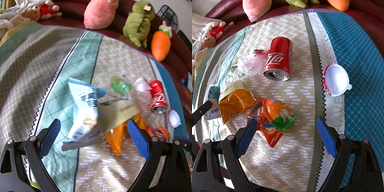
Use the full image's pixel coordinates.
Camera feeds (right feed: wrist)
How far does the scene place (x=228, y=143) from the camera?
5.9 cm

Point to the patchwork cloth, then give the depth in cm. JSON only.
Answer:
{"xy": [288, 155], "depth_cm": 15.3}

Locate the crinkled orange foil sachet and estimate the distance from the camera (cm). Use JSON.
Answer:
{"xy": [268, 131], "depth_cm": 14.5}

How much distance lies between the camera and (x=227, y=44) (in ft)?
1.17

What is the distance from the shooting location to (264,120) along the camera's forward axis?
0.15m

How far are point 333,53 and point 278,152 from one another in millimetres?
263

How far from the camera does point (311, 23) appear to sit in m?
0.25

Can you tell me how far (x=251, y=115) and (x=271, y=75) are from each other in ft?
0.30

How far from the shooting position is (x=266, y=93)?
0.21 m

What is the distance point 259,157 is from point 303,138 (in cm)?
11.2

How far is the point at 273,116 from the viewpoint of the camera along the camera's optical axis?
138mm

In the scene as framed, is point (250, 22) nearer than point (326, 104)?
No

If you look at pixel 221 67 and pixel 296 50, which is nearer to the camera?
pixel 296 50

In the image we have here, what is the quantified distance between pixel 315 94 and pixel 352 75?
0.10 metres

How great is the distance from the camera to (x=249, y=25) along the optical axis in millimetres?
509

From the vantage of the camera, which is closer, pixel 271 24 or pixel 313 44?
pixel 313 44

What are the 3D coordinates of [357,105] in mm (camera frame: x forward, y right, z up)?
(147, 142, -20)

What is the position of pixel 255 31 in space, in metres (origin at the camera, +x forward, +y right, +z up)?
(0.315, -0.148, 0.291)

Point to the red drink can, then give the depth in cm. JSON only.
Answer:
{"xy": [278, 59], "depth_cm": 15.9}

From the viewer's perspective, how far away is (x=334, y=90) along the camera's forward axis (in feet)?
0.52
